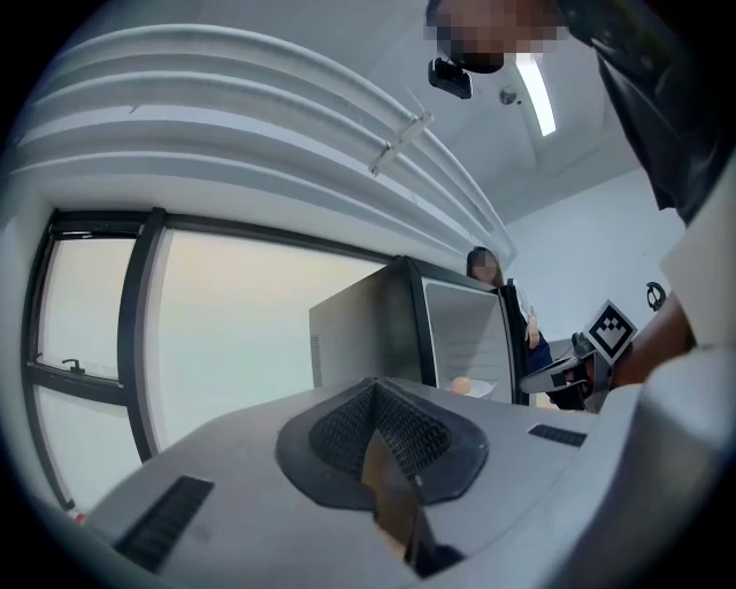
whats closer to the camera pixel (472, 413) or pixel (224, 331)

pixel (472, 413)

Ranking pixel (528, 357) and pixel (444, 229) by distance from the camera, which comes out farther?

pixel (444, 229)

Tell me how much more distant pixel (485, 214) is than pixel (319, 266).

about 20.0 centimetres

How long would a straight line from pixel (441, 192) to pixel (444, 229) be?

about 51.2 centimetres

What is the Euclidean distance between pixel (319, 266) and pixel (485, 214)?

about 143.4 centimetres

